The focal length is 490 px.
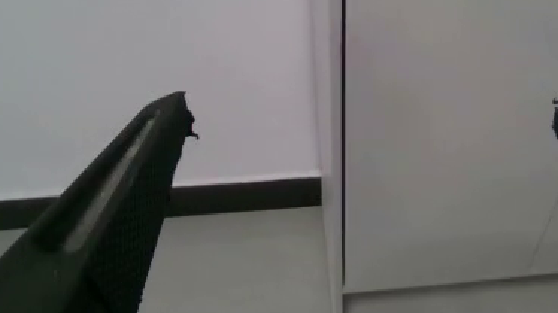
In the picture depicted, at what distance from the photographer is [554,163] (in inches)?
20.56

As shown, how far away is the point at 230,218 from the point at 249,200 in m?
0.052

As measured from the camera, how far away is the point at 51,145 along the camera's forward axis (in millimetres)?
857

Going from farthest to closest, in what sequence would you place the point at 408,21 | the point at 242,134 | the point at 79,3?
the point at 242,134, the point at 79,3, the point at 408,21

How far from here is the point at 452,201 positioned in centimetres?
57.0

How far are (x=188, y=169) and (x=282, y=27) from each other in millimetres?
329

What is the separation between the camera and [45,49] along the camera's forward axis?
2.437 feet

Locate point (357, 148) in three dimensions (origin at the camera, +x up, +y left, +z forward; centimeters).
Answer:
(0.9, -8.2, 50.3)

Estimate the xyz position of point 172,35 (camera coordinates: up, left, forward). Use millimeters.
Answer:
(181, 158, 730)

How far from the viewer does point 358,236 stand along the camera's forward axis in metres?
0.608

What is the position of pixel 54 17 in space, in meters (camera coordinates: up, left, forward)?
(0.199, 0.317, 0.709)

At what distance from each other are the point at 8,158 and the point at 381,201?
0.656m

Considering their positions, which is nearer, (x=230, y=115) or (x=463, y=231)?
(x=463, y=231)

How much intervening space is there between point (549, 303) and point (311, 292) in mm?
421

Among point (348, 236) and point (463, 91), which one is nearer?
point (463, 91)

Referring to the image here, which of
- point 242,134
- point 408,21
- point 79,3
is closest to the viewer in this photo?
point 408,21

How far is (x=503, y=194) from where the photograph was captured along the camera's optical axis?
1.845 ft

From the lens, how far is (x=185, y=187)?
92.1cm

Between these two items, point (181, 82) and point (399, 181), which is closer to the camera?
point (399, 181)

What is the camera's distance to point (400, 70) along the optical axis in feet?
1.436

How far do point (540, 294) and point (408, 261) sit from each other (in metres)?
0.342

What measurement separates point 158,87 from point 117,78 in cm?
6.3

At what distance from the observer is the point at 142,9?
2.311 ft
